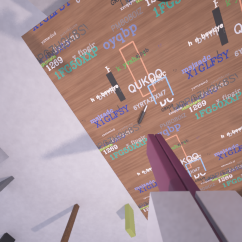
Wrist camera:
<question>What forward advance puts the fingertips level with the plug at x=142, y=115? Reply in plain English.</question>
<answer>Depth-wise, along the approach, the plug at x=142, y=115 lies in front of the fingers by 233 mm.</answer>
